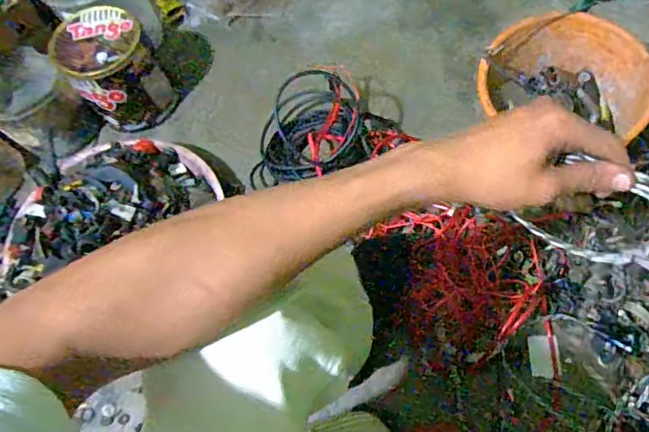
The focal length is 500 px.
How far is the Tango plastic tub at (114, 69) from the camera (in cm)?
90.6
